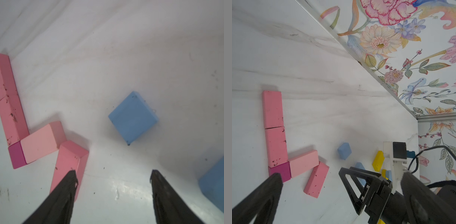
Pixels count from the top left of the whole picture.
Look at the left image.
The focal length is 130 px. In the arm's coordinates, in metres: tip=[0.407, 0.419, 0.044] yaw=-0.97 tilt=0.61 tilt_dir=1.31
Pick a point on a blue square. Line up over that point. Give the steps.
Blue square: at (133, 117)
Where the gripper would land: (124, 163)
Offset right in the picture ≈ 0.012 m
Offset up in the picture ≈ 0.043 m
Picture right, in the arm's axes = (cos(yaw), sin(yaw)) = (cos(-0.97), sin(-0.97)) = (0.565, -0.825)
Picture up, in the arm's axes = (-sin(yaw), cos(yaw)) = (0.825, 0.565)
Move = offset right * picture right + offset up * picture up = 0.012 * (0.565, -0.825) + 0.043 * (0.825, 0.565) = (0.042, 0.014) m
New position = tip + move = (0.407, 0.419) + (0.042, 0.014) = (0.449, 0.433) m
Distance to move = sqrt(0.042^2 + 0.014^2) = 0.044 m
Lined up already (within 0.02 m)? 0.044 >= 0.02, so no
